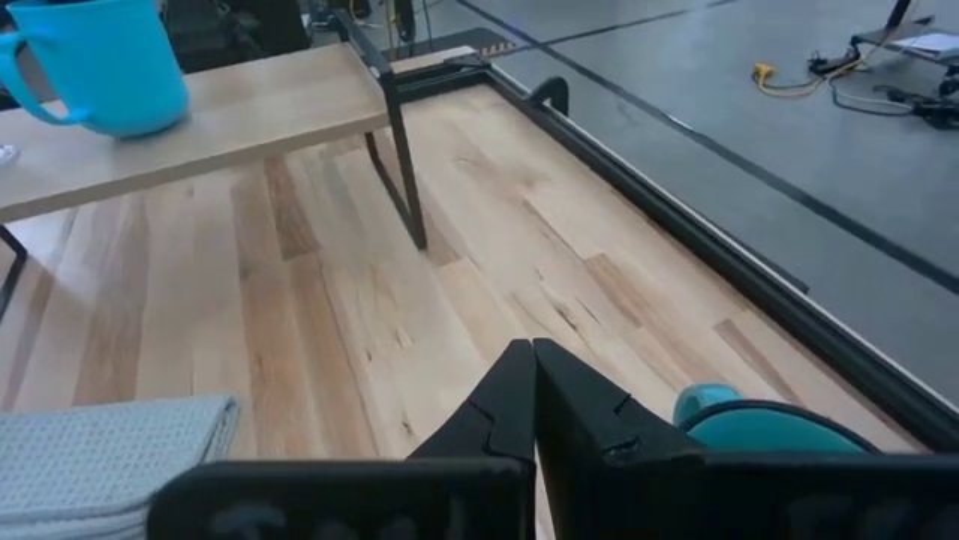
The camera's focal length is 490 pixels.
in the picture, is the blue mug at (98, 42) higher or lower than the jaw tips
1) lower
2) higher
2) higher
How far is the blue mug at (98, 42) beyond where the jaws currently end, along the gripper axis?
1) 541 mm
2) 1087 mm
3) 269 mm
3) 269 mm
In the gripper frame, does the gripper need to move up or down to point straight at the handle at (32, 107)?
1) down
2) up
2) up
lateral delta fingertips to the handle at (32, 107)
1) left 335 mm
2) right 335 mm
1) left 335 mm
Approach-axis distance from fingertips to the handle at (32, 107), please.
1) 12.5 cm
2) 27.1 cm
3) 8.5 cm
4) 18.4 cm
2) 27.1 cm
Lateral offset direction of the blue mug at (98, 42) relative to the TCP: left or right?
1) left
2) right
1) left
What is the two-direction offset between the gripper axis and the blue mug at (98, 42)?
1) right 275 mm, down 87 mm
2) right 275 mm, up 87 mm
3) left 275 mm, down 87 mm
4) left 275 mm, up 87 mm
4) left 275 mm, up 87 mm
